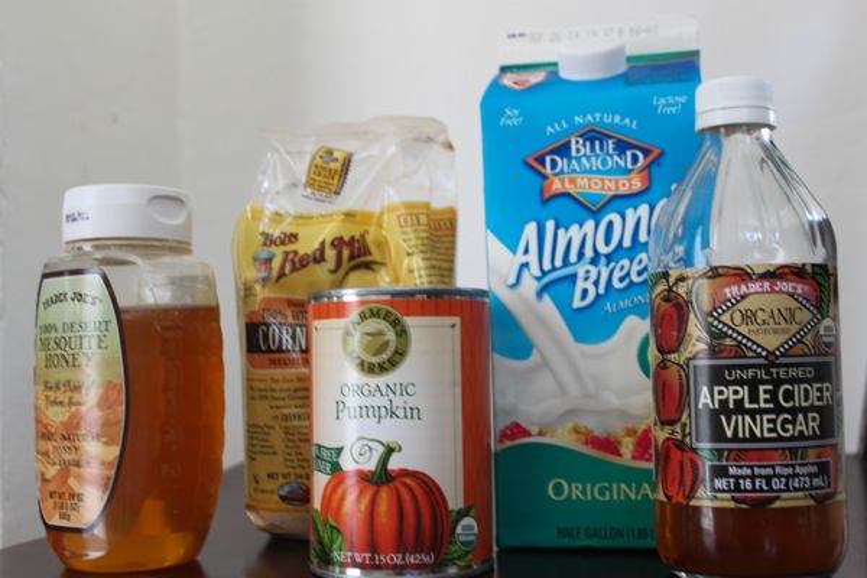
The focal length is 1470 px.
Q1. Has the honey bottle at pixel (127, 385) got more than 30 centimetres of space between it and the camera? Write 1 for yes and 0 for no.
A1. 1

Q2. Give me the depth of the almond breeze carton at pixel (581, 270).
A2. 64.6 centimetres

Q3. How far apart are the almond breeze carton at pixel (581, 270) and the cornmeal bag at pixel (328, 247) in real space, point to point?
A3. 12.2 centimetres

Q4. Work out how far the point at (542, 480) is from the camera's viewpoint.
A4. 65.0 centimetres

Q5. need distance the honey bottle at pixel (127, 385) to the point at (610, 270)
A5. 21.4 centimetres

Q6. Would you say the point at (863, 434) or the point at (610, 270) is farther from the camera?
A6. the point at (863, 434)

Q7. How much is the distance from the point at (500, 94) to the point at (863, 434)?
A7. 35.6 centimetres

Q8. From this vantage point, how far off is the cornmeal bag?
A8. 68.7 centimetres

